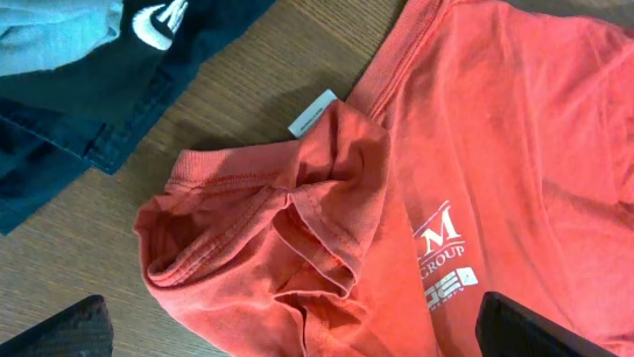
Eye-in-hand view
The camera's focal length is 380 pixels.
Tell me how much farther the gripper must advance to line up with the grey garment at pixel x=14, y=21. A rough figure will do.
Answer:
roughly 53 mm
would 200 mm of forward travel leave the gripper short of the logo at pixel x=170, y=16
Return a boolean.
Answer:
false
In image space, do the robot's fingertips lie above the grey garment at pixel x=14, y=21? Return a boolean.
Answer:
false
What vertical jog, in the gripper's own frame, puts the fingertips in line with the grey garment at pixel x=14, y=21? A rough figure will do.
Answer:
up: 65 mm
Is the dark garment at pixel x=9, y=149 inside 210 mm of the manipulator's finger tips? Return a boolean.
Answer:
true
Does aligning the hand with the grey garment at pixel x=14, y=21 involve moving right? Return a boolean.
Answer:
false
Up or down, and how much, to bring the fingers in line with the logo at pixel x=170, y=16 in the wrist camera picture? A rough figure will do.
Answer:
up: 65 mm
